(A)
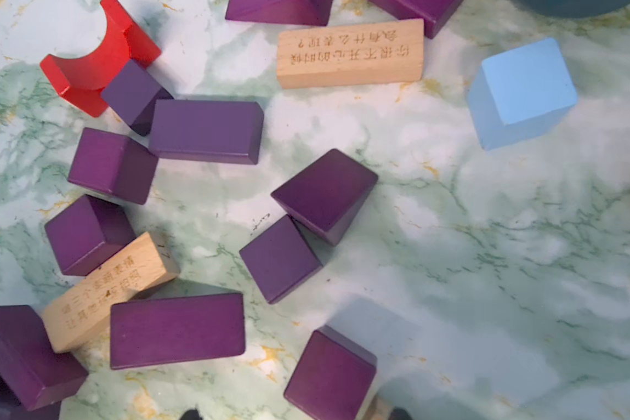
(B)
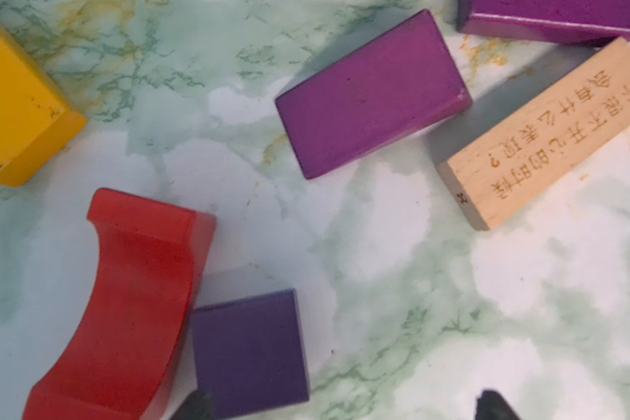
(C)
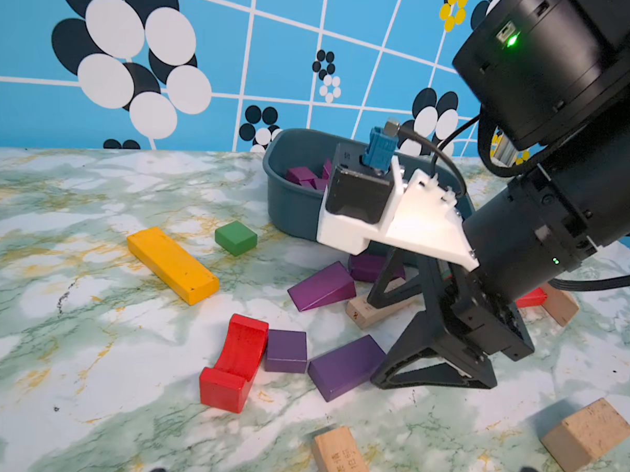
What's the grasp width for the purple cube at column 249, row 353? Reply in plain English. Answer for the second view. To grasp the purple cube at column 249, row 353, the gripper must open about 0.030 m.
